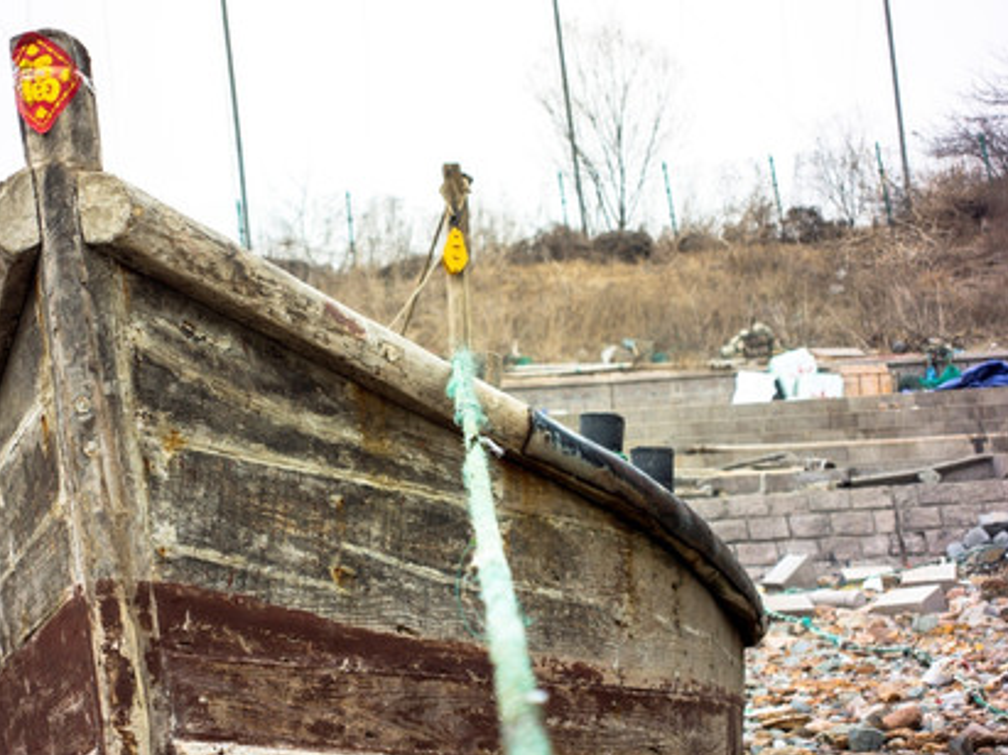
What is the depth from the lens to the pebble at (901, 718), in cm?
505.9
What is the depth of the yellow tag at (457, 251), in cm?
420.3
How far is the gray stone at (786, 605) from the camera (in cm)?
855.5
